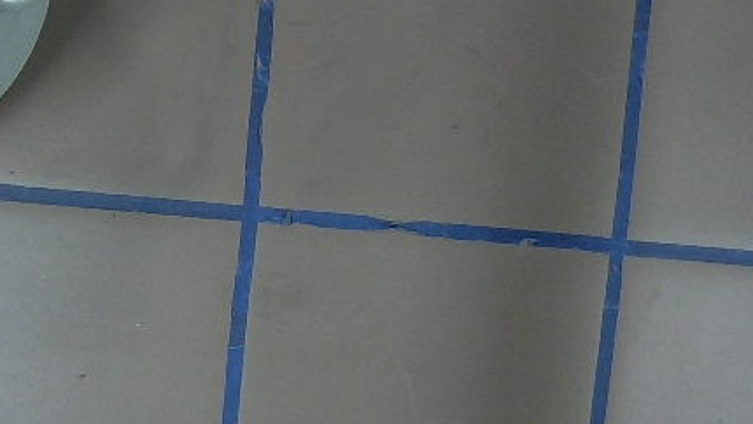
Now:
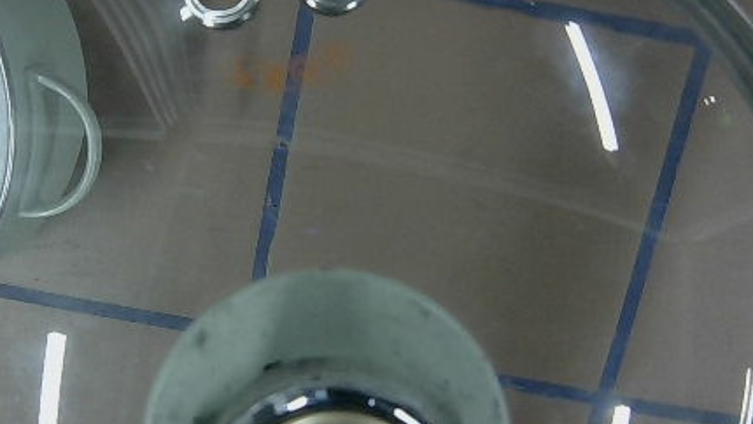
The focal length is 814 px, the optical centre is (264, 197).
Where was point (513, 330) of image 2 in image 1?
[521, 178]
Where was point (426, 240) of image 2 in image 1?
[422, 89]
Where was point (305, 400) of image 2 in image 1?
out of view
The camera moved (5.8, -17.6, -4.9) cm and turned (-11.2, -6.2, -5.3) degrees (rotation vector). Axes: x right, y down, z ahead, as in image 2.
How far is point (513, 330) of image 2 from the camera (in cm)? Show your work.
Match in image 1: (521, 178)
Lens distortion: small
With the camera's turn undone = (521, 178) rotated by (11.2, 6.2, 5.3) degrees = (637, 42)
Parallax in y = 42 - 330 = -288 px
Pixels from centre = 42 - 197 = -155 px
Depth = (focal length × move down - pixels from centre × move ahead) / parallax = (814 × (-17.6) - (-155) × (-4.9)) / (-288) = (-14326.4 - 759.5) / (-288) = -15085.9 / (-288) = 52.4 cm
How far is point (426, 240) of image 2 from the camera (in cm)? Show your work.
Match in image 1: (422, 89)
Lens distortion: small
With the camera's turn undone = (422, 89) rotated by (11.2, 6.2, 5.3) degrees = (543, -64)
Parallax in y = -64 - 240 = -304 px
Pixels from centre = -64 - 197 = -261 px
Depth = (focal length × move down - pixels from centre × move ahead) / parallax = (814 × (-17.6) - (-261) × (-4.9)) / (-304) = (-14326.4 - 1278.9) / (-304) = -15605.3 / (-304) = 51.3 cm
